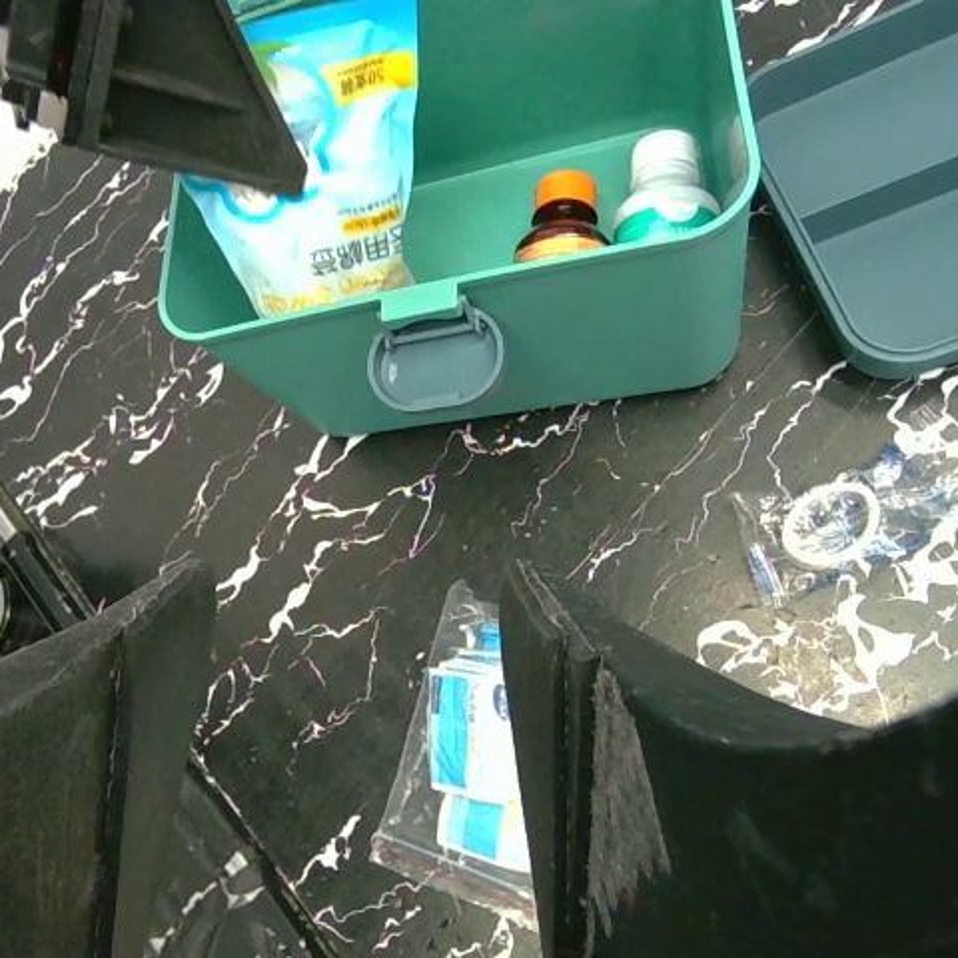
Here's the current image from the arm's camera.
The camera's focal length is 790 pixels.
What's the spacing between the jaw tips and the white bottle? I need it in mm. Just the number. 248
